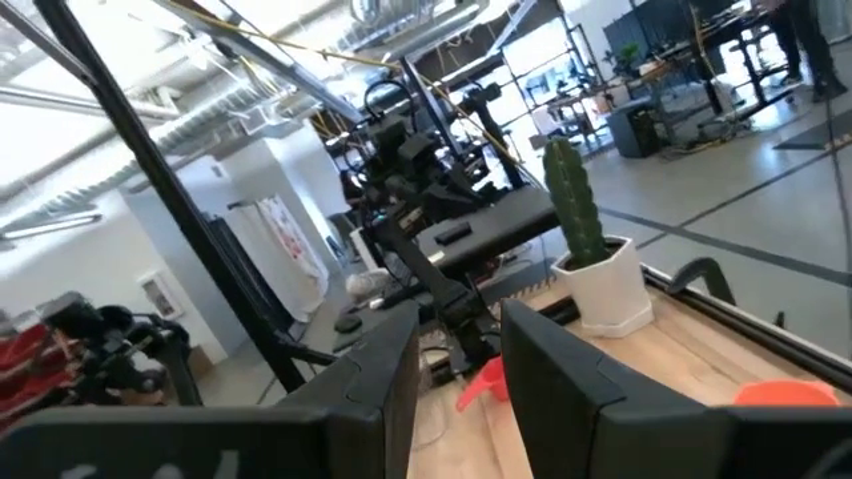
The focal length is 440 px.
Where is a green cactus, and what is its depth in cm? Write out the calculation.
Location: (566, 178)
Edge pixels: (554, 139), (592, 263)
Apparent span = √((592 - 554)² + (263 - 139)²) = 130 px
Physical span ≈ 22.6 cm
Depth = focal length × physical span / apparent span = 440 × 22.6 / 130 = 76.5 cm
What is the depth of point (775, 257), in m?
2.115
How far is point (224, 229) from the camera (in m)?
4.927
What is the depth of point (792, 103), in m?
3.915
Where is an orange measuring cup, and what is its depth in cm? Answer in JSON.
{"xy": [788, 391], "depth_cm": 44.9}
